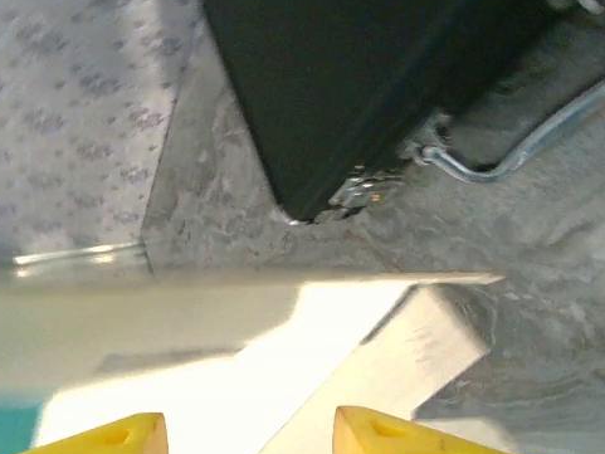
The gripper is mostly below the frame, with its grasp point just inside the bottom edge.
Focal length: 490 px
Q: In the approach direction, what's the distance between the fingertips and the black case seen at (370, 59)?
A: Along the tool axis, the black case seen at (370, 59) sits beyond the tool tip by 16.9cm.
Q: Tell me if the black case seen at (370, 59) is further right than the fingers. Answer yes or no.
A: yes
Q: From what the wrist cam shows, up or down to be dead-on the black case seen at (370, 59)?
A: To point right at the black case seen at (370, 59), the image-frame shift for the gripper is up.
